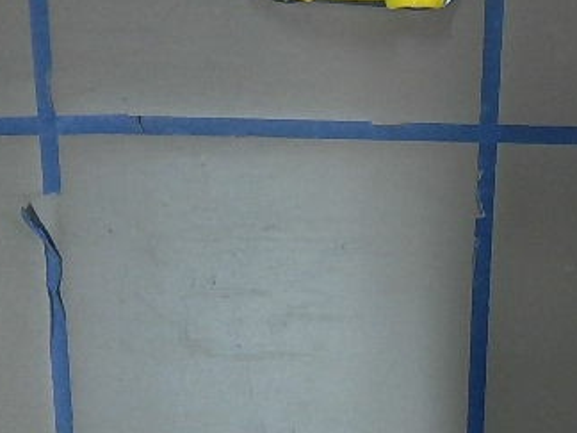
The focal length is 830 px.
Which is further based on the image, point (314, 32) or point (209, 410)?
point (209, 410)

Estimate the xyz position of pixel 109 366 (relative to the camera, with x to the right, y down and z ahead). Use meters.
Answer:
(-0.103, 0.088, 0.495)

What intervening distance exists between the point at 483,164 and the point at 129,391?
24.4 cm

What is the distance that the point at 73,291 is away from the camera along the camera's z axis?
0.492 m

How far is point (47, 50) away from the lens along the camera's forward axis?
47.9cm

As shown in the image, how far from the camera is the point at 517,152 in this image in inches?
17.66

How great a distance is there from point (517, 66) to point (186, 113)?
0.182 metres

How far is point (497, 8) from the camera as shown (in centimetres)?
44.3

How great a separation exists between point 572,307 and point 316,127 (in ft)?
0.580

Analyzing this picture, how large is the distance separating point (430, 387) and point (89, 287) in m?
0.203

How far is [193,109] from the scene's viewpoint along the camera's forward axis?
471 mm

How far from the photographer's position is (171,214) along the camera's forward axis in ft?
1.573

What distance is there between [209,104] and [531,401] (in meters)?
0.249

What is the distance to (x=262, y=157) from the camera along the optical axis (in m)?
0.469

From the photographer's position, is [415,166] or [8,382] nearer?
[415,166]

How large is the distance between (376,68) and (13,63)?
0.197 m

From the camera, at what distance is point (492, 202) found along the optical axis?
0.453 m

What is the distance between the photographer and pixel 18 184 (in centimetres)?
48.9

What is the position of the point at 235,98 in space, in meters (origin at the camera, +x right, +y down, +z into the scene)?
(-0.028, -0.064, 0.468)

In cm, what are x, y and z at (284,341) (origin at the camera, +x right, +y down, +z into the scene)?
(-0.3, 7.2, 47.9)
